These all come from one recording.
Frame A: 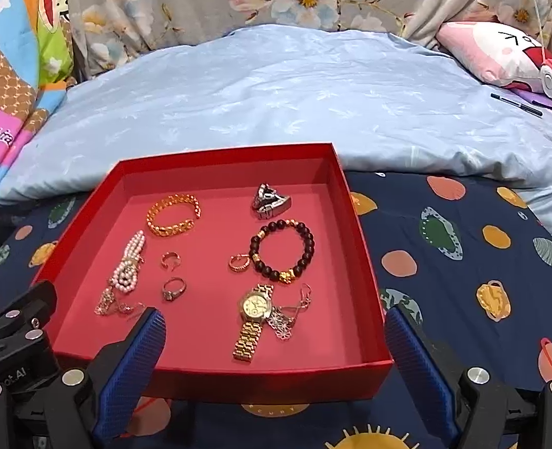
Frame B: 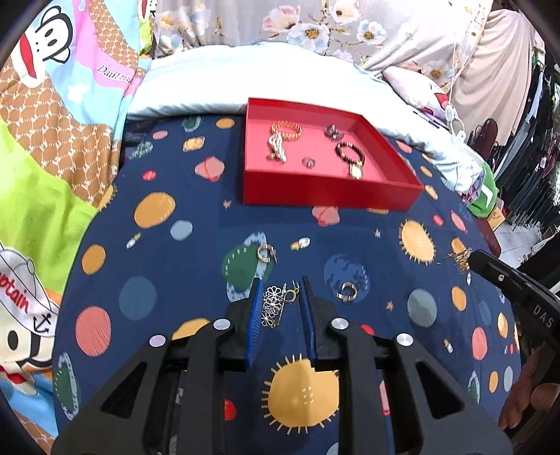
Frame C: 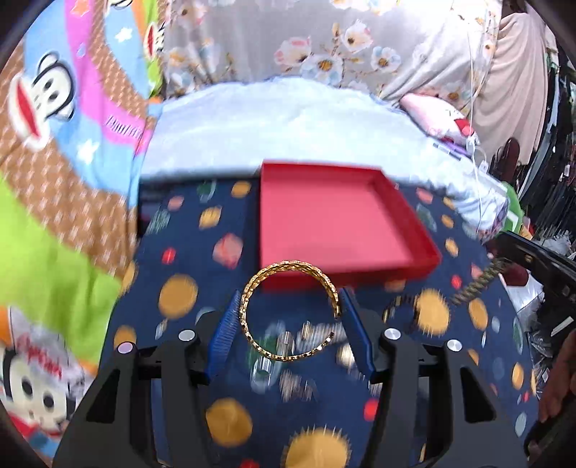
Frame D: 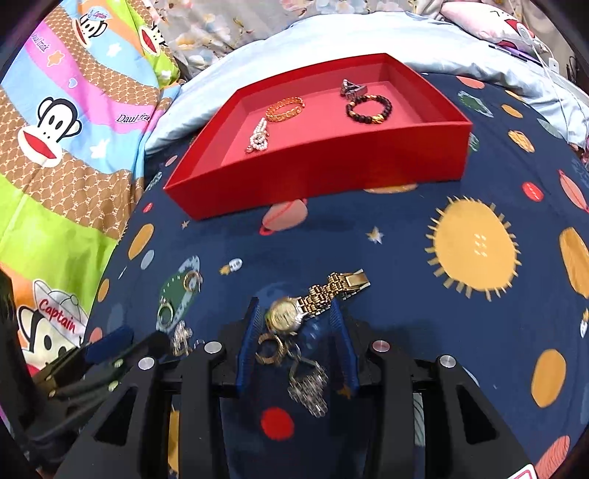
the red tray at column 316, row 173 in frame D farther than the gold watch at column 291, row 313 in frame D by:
0.022 m
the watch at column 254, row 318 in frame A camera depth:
0.209 m
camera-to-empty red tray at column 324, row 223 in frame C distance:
0.354 m
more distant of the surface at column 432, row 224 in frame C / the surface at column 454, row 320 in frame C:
the surface at column 432, row 224 in frame C
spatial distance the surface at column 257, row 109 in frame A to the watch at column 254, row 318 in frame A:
0.340 m
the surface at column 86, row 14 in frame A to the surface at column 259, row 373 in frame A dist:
1.227 m
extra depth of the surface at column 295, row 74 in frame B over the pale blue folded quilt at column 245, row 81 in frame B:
0.134 m
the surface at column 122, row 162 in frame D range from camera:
0.359 m
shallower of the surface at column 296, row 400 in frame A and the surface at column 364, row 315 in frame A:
the surface at column 296, row 400 in frame A
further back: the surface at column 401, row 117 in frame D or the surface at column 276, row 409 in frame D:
the surface at column 401, row 117 in frame D
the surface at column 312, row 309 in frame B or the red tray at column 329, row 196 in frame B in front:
the surface at column 312, row 309 in frame B
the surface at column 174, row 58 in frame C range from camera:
0.721 m
